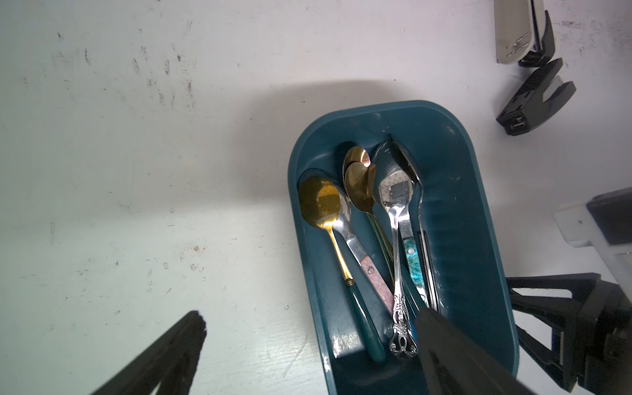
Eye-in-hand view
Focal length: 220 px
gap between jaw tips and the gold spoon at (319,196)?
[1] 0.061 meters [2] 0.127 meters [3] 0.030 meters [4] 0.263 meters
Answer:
[2] 0.127 meters
